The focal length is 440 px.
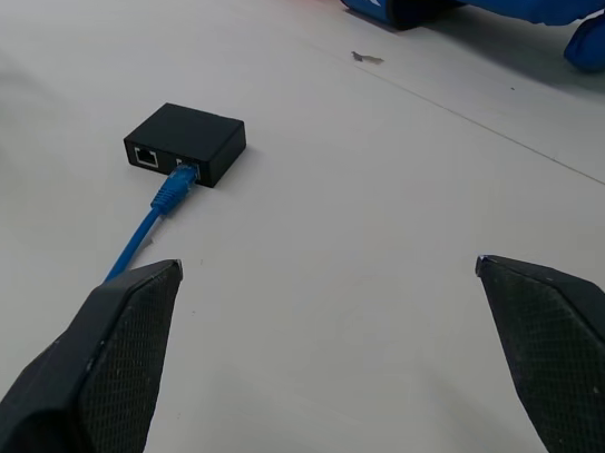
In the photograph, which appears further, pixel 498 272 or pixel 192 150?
pixel 192 150

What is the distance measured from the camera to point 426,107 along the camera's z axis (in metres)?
0.32

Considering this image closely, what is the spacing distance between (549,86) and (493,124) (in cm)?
8.9

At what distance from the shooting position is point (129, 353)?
69 mm

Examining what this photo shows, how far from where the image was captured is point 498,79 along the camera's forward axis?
14.00 inches

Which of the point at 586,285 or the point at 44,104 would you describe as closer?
the point at 586,285

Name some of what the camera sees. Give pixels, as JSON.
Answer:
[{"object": "blue Ethernet cable", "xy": [172, 186]}]

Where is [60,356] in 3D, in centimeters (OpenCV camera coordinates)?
(-3.5, 1.9, 6.1)

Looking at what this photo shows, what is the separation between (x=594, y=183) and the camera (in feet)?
0.86

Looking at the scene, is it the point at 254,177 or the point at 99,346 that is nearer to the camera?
the point at 99,346

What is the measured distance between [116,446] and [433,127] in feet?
0.92

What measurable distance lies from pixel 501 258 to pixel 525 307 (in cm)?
1.7

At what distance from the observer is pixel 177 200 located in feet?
0.74

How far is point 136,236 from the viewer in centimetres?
20.5

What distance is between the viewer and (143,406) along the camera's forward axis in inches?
2.96

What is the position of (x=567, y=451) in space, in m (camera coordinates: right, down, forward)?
(0.043, 0.036, 0.072)

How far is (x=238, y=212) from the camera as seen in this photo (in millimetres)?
228

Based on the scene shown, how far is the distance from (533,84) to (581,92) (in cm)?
3.5
